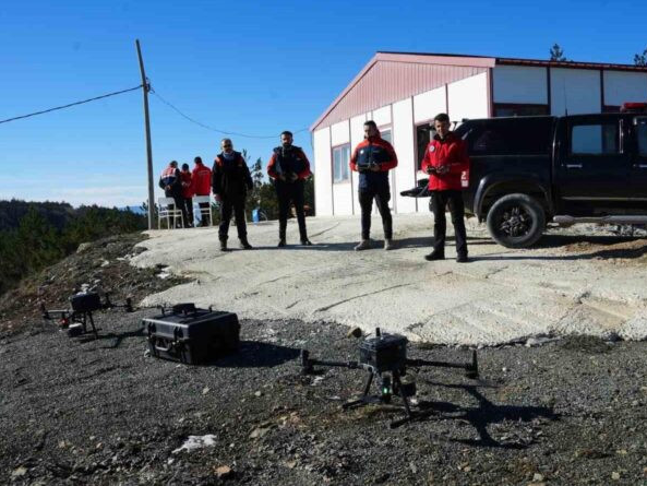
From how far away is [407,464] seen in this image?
3.57m

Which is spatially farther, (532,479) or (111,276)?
(111,276)

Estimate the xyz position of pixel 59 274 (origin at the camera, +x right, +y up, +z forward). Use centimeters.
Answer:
(-469, -56, 1181)

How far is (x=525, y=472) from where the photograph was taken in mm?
3387

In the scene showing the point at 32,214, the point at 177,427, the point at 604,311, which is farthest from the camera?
the point at 32,214

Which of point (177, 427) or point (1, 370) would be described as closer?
point (177, 427)

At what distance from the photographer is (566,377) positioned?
4.76 m

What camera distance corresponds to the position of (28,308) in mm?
9825

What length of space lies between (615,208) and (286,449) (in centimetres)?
667

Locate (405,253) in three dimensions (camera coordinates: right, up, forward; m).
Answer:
(1.19, -0.16, 9.76)

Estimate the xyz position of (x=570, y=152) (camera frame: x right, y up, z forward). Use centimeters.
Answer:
(330, 121, 903)

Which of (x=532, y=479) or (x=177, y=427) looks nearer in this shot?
(x=532, y=479)

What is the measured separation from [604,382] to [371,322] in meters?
2.35

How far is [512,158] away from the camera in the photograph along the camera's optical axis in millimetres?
9171

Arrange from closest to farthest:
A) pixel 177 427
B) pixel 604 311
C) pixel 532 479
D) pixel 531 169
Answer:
pixel 532 479
pixel 177 427
pixel 604 311
pixel 531 169

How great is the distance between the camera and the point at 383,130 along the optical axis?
19.2m

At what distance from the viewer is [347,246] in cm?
1106

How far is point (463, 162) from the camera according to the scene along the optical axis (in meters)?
8.42

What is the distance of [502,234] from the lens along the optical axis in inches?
366

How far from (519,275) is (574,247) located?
206cm

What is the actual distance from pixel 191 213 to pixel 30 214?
25503 mm

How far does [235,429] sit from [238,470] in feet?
1.89

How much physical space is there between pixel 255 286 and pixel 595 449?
5483 millimetres
